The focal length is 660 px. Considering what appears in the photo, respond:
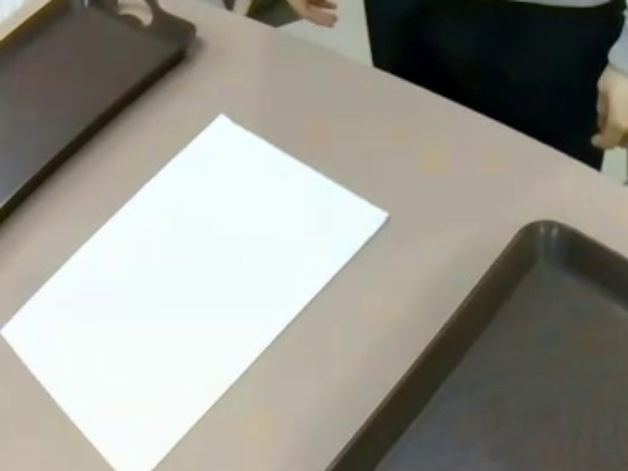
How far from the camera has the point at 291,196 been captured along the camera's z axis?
0.571 metres

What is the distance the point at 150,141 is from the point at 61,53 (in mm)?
243

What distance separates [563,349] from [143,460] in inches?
12.53

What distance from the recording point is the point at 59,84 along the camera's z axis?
0.735m

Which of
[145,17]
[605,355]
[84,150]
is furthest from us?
[145,17]

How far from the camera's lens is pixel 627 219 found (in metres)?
0.494

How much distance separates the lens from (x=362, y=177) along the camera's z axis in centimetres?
56.7

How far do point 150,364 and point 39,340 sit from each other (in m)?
0.118

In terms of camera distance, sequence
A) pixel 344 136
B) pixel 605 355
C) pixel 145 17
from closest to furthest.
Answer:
1. pixel 605 355
2. pixel 344 136
3. pixel 145 17

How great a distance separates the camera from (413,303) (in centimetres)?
49.0

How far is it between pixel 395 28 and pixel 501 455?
1.892 ft

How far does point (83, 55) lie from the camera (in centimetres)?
76.0

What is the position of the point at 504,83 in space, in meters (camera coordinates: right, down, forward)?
(0.222, -0.184, 0.744)

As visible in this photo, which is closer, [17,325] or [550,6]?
[17,325]

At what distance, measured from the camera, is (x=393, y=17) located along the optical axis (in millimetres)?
795

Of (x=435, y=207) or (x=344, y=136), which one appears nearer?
(x=435, y=207)

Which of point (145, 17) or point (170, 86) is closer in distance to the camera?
point (170, 86)

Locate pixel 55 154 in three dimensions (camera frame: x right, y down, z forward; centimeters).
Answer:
(-26.1, -8.7, 63.2)

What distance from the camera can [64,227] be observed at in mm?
608

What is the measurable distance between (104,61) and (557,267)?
559 mm

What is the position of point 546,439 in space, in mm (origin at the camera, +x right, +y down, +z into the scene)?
(156, 134, 406)

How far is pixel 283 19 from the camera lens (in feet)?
7.181

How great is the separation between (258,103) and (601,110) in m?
0.370
